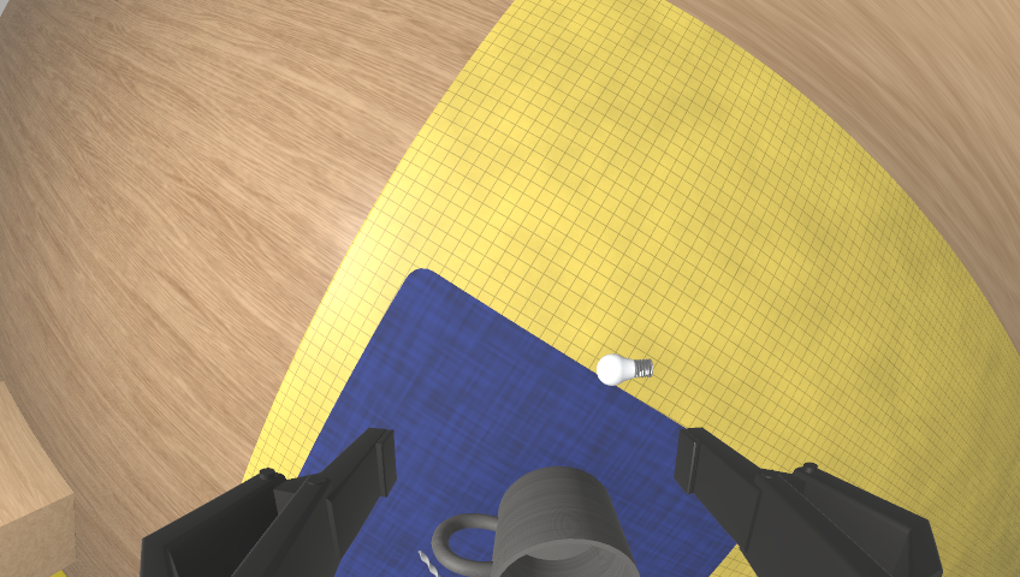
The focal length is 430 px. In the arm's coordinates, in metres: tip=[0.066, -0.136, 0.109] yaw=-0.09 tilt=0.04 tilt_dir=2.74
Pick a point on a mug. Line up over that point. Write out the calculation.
Mug: at (545, 522)
Spot straight below the gripper: (533, 383)
Error right in the image ≈ 0.007 m
Error up in the image ≈ -0.060 m
Image right, in the arm's axes = (cos(yaw), sin(yaw)) = (cos(-0.09), sin(-0.09)) = (0.996, -0.090)
Image up, in the arm's axes = (-sin(yaw), cos(yaw)) = (0.090, 0.996)
Move = error right × image right + error up × image up = 0.007 × (0.996, -0.090) + (-0.060) × (0.090, 0.996) = (0.002, -0.060) m
Goal = tip + move = (0.066, -0.136) + (0.002, -0.060) = (0.068, -0.196) m
Distance to move = √(0.002² + (-0.060)²) = 0.060 m
Lined up before the move (within 0.02 m)? 0.060 ≥ 0.02, so no
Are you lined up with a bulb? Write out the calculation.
Bulb: at (622, 369)
Spot straight below the gripper: (533, 383)
Error right in the image ≈ 0.053 m
Error up in the image ≈ 0.013 m
Image right, in the arm's axes = (cos(yaw), sin(yaw)) = (cos(-0.09), sin(-0.09)) = (0.996, -0.090)
Image up, in the arm's axes = (-sin(yaw), cos(yaw)) = (0.090, 0.996)
Move = error right × image right + error up × image up = 0.053 × (0.996, -0.090) + 0.013 × (0.090, 0.996) = (0.054, 0.008) m
Goal = tip + move = (0.066, -0.136) + (0.054, 0.008) = (0.120, -0.128) m
Distance to move = √(0.054² + 0.008²) = 0.055 m
Lined up (within 0.02 m)? 0.055 ≥ 0.02, so no
